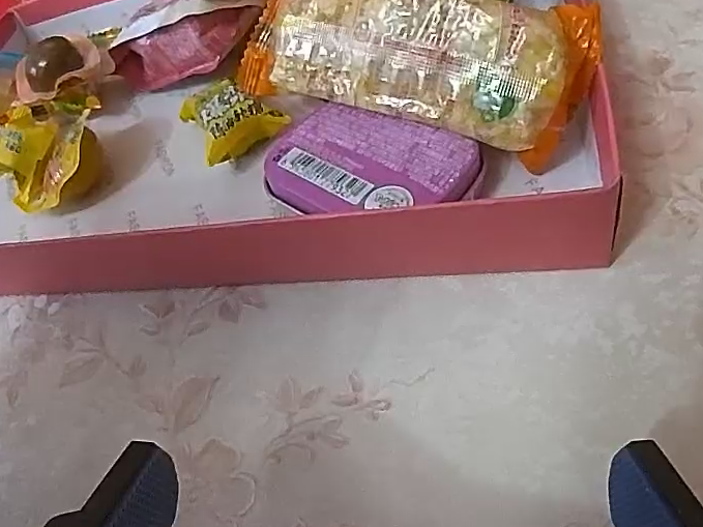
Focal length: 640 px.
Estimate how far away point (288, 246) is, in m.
0.167
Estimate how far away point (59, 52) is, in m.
0.229
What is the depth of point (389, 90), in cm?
18.1
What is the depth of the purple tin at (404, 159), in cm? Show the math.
Actual span ≈ 6.5 cm
Opposite edges: (264, 159), (481, 159)
Apparent span = 481 − 264 = 217 px
Distance from the camera = focal length × actual span ÷ apparent span = 640 × 6.5 ÷ 217 = 19.2 cm
